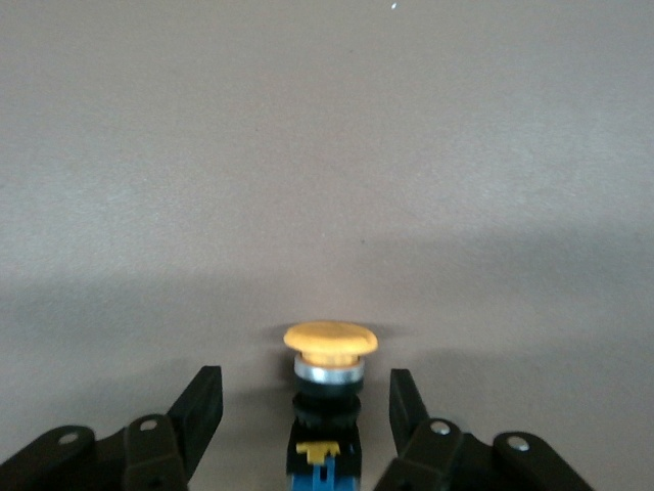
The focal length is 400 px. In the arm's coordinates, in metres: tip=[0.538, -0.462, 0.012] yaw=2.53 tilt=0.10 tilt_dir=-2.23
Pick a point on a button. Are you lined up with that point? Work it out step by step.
Button: pixel (330, 380)
Spot straight below the gripper: (305, 399)
Offset right in the picture ≈ 0.011 m
Offset up in the picture ≈ 0.011 m
Picture right, in the arm's axes = (cos(yaw), sin(yaw)) = (cos(2.53), sin(2.53)) = (-0.819, 0.574)
Picture up, in the arm's axes = (-sin(yaw), cos(yaw)) = (-0.574, -0.819)
Move = offset right × picture right + offset up × picture up = 0.011 × (-0.819, 0.574) + 0.011 × (-0.574, -0.819) = (-0.015, -0.003) m
Target = tip + move = (0.538, -0.462) + (-0.015, -0.003) = (0.523, -0.465) m
Distance to move = √((-0.015)² + (-0.003)²) = 0.015 m
Lined up (within 0.02 m)? 0.015 < 0.02, so yes
